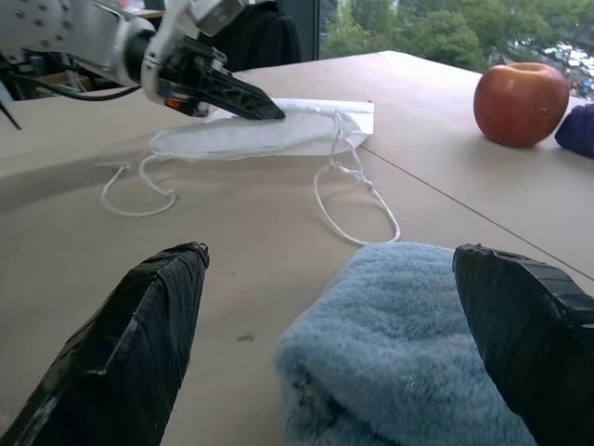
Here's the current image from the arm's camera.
[request] Which of these is closer to the viewer: point (197,24) or point (329,409)?
a. point (329,409)
b. point (197,24)
[reply] a
[request] Length of the straight line joining point (329,409) and point (197,24)?
a. 30.6 centimeters
b. 13.9 centimeters
c. 6.3 centimeters
[reply] a
[request] Point (458,126) and point (291,381): which of them is farther from the lens?
a. point (458,126)
b. point (291,381)
[reply] a
[request] Pick the nearer of point (270,299) and point (60,190).
a. point (60,190)
b. point (270,299)
[reply] b
[request] In this picture, how far from the camera is point (280,370)?
a. 23.5 centimeters
b. 41.1 centimeters
c. 71.7 centimeters
d. 13.5 centimeters
[reply] d
[request] how far is it point (458,126) to point (280,370)
a. 39.8 centimeters
b. 57.5 centimeters
[reply] a
